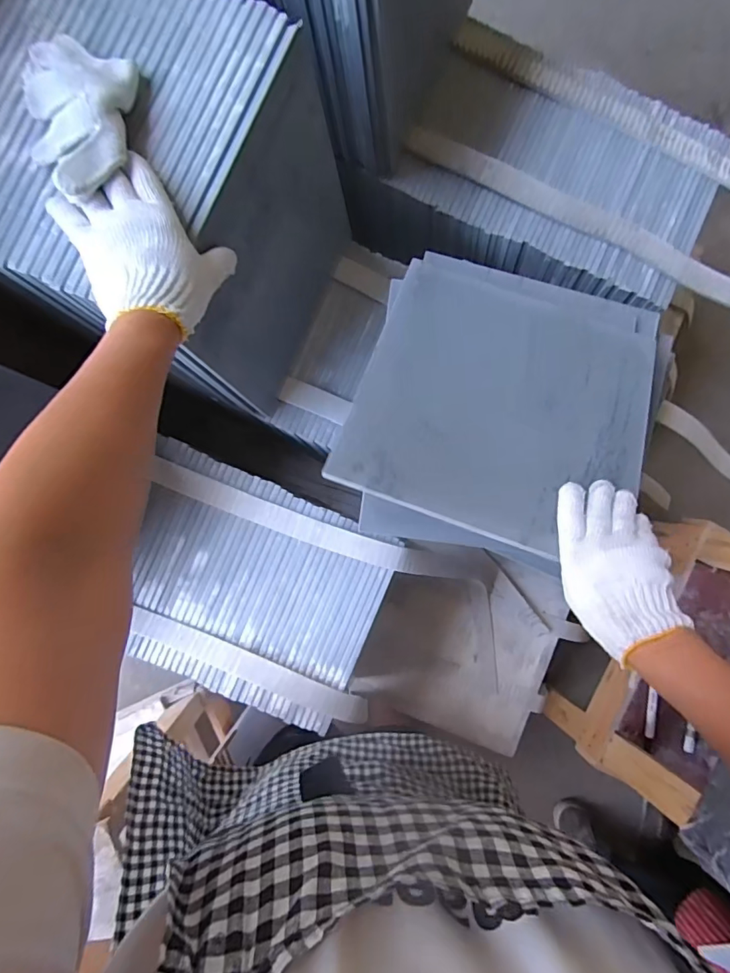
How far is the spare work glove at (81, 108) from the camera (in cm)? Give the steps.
Edge pixels: (70, 36), (70, 200)
True size ≈ 13.3 cm
Apparent size = 200 - 36 = 164 px
Focal length ≈ 480 px
Distance from the camera = focal length × true size / apparent size = 480 × 13.3 / 164 = 38.9 cm
